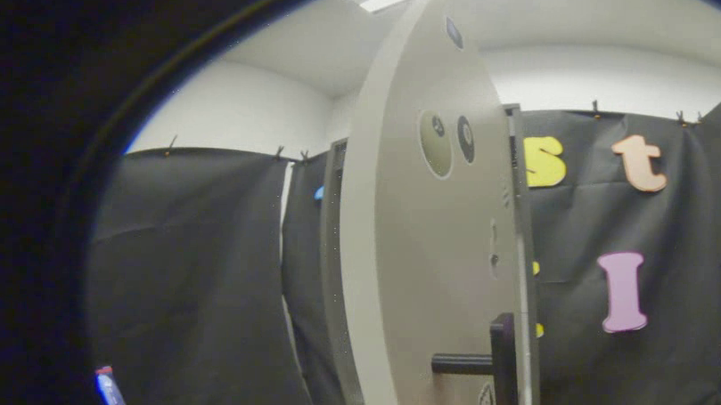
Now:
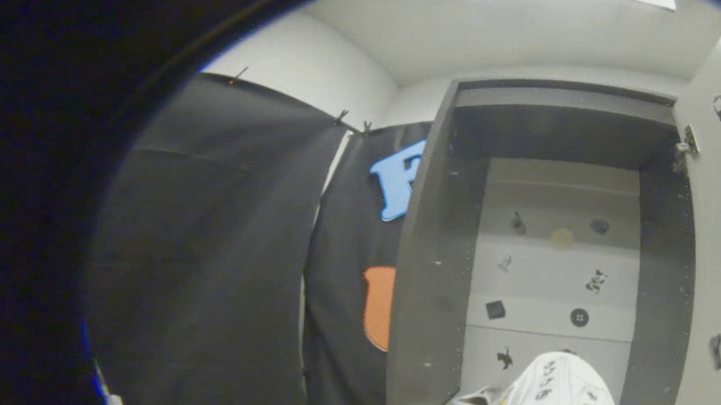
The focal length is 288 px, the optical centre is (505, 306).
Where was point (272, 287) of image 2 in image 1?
[261, 311]
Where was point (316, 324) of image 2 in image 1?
[303, 333]
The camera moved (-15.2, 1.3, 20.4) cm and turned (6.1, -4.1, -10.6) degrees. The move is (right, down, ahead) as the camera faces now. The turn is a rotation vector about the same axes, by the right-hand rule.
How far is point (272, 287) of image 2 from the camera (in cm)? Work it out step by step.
Same point in image 1: (261, 311)
Lens distortion: too large to triangulate
Depth: about 72.0 cm
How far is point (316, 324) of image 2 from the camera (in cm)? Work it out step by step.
Same point in image 1: (303, 333)
Lens distortion: too large to triangulate
Depth: about 83.5 cm
